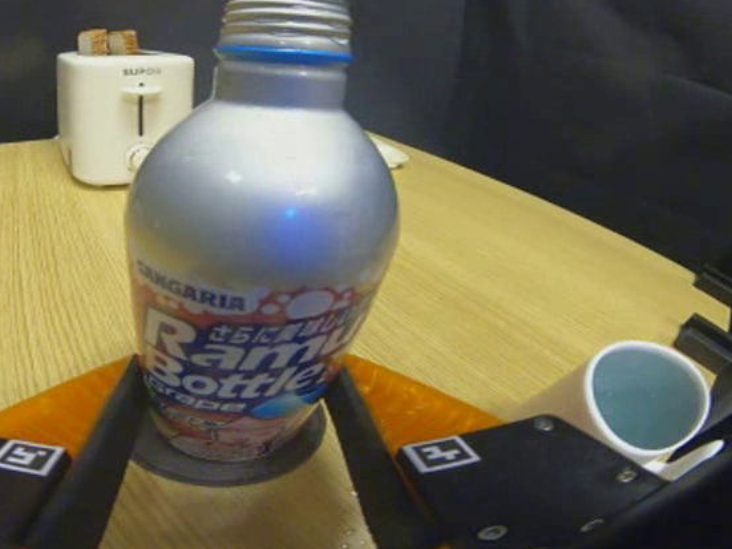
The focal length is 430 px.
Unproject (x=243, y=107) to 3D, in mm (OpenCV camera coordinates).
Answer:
(-24, -39, 81)

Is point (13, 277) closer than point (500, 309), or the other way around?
point (13, 277)

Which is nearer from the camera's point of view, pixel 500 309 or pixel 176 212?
pixel 176 212

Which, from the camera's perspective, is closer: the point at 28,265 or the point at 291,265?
the point at 291,265

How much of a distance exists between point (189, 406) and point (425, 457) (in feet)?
0.218

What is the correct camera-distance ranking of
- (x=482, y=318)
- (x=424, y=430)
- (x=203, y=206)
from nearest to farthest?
1. (x=203, y=206)
2. (x=424, y=430)
3. (x=482, y=318)

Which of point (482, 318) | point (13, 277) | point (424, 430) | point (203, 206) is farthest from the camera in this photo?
point (482, 318)

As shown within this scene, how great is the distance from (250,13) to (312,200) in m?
0.046

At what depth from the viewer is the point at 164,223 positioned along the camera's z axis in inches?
3.00

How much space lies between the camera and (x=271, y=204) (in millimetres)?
77

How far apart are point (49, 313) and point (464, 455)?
0.638 ft

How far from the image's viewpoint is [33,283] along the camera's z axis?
181mm

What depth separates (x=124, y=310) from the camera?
0.193 m

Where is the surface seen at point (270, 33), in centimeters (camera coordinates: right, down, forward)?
(-1.6, -5.5, 7.3)

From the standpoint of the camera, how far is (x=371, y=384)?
0.420ft

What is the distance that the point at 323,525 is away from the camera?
0.132 metres

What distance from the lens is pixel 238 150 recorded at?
0.077 metres

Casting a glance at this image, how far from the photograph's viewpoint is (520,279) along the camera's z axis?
12.56 inches

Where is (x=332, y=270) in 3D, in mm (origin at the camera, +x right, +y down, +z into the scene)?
(-7, -1, 87)

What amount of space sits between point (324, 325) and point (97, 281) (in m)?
0.170

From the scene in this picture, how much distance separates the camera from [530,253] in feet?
1.192

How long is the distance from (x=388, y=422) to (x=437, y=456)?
2.3 cm

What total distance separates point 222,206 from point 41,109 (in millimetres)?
564
